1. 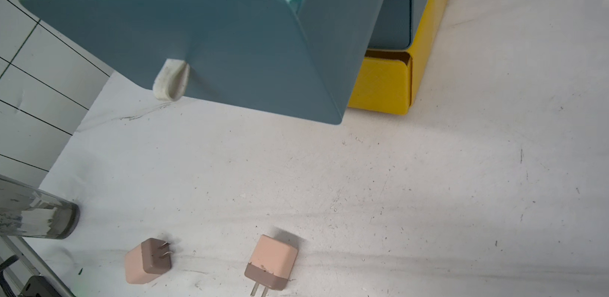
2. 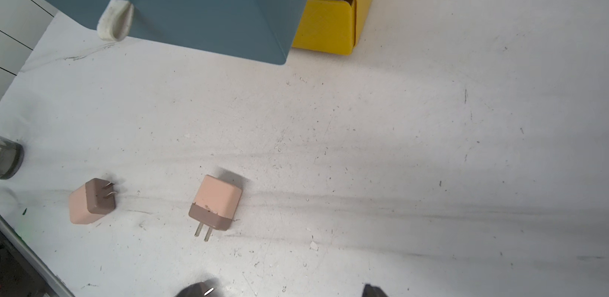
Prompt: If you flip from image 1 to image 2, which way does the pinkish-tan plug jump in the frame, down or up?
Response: up

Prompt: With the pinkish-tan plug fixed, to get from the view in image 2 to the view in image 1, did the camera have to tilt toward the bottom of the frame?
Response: no

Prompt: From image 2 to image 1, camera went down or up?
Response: up

